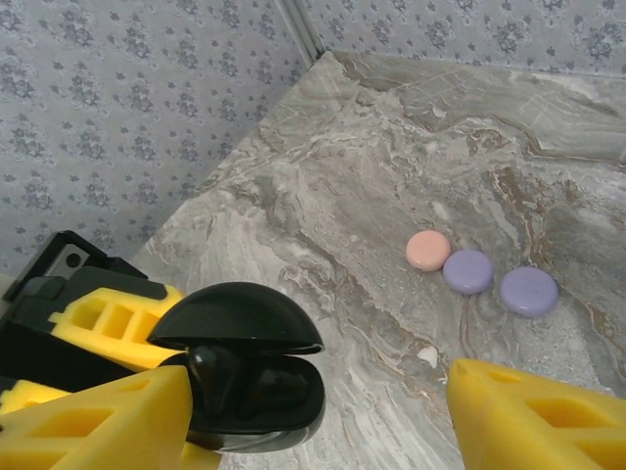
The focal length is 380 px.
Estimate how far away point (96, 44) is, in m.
0.588
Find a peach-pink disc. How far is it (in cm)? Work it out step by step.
Position in the image: (428, 250)
Edges: (406, 250), (450, 250)
Apparent size = 450 − 406 = 44 px
Physical size ≈ 4.8 cm
Distance from the camera = focal length × physical size ÷ apparent size = 380 × 4.8 ÷ 44 = 41.5 cm
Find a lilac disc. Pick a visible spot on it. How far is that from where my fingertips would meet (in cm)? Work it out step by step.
Where the fingertips would meet: pixel (318, 380), depth ≈ 9.3 cm
Lilac disc: pixel (468, 269), depth ≈ 39.4 cm
Forward = object depth − fingertip depth = 39.4 − 9.3 = 30.1 cm
Right of the fingertips ≈ 15.8 cm
Down from the fingertips ≈ 0.0 cm
Straight-line distance = √(forward² + right² + down²) = √(30.1² + 15.8² + 0.0²) = 34.0 cm
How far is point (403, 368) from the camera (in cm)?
38.7
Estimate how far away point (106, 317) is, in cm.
12.5
